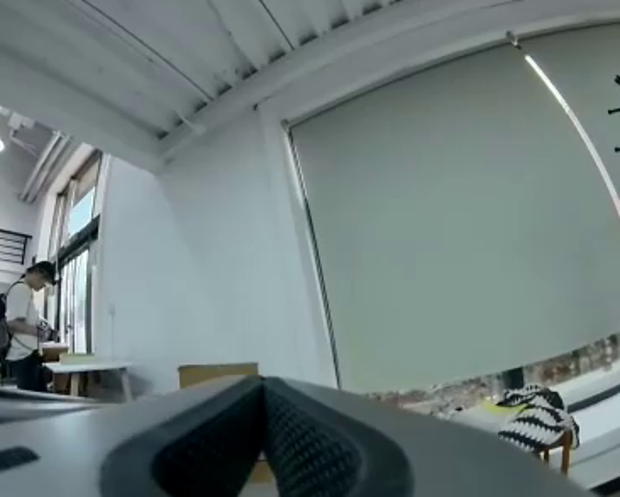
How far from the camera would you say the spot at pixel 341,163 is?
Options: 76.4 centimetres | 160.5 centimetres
160.5 centimetres
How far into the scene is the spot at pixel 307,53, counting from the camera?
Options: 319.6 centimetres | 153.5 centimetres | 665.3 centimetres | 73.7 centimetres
153.5 centimetres
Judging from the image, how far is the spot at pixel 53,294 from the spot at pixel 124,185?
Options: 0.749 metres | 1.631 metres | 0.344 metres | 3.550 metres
3.550 metres
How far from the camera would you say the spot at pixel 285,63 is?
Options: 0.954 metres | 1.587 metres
1.587 metres
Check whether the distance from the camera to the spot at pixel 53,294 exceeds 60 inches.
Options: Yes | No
Yes
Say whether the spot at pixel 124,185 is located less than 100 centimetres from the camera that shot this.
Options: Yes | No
No
